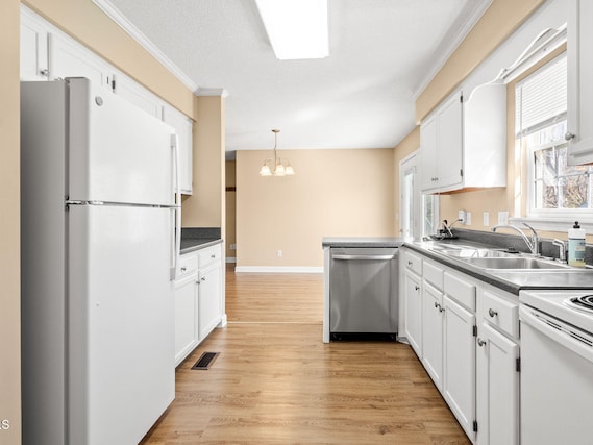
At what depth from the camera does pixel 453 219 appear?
11.5 ft

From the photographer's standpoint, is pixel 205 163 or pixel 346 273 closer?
pixel 346 273

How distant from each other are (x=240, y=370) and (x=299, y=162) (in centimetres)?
501

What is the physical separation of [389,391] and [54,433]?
1.74 m

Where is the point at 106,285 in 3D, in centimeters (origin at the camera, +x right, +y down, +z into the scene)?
(-75, 25, 141)

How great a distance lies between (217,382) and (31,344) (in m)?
1.27

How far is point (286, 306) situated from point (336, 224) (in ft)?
9.83

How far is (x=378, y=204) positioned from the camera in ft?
22.7

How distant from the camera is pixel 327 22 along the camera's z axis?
2.37m

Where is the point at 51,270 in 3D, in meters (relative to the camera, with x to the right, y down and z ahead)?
(-0.91, 0.18, 1.33)

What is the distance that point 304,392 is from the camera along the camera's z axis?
2.20 meters

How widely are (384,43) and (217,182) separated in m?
2.04

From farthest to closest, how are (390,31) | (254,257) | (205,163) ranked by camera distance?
(254,257) > (205,163) > (390,31)

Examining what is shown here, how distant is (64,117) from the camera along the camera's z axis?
51.9 inches

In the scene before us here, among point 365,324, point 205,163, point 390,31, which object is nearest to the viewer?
point 390,31

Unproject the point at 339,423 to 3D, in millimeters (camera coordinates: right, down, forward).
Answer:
(232, 1081, 1871)

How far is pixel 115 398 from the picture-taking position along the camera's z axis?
1469mm

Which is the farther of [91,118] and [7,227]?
[91,118]

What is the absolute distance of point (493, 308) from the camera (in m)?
1.35

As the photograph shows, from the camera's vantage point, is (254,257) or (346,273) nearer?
(346,273)

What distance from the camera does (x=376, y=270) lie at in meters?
3.01

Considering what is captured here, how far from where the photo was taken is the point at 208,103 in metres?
3.73

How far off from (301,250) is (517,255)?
5103 mm
